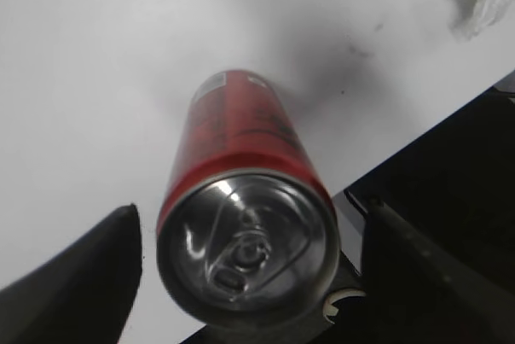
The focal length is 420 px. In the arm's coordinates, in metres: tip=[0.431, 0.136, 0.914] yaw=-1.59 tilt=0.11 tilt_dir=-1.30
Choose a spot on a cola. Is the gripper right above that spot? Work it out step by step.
Cola: at (242, 191)
Going straight down, the gripper lands at: (251, 237)
Gap right in the image ≈ -0.003 m
Gap up in the image ≈ 0.014 m
Image right, in the arm's axes = (cos(yaw), sin(yaw)) = (cos(-1.59), sin(-1.59)) = (-0.019, -1.000)
Image up, in the arm's axes = (-sin(yaw), cos(yaw)) = (1.000, -0.019)
Move = gap right × image right + gap up × image up = -0.003 × (-0.019, -1.000) + 0.014 × (1.000, -0.019) = (0.014, 0.003) m
Target = tip + move = (0.431, 0.136) + (0.014, 0.003) = (0.445, 0.139) m
Length of the move = √(0.014² + 0.003²) = 0.014 m
Lined up (within 0.02 m)? 0.014 < 0.02, so yes
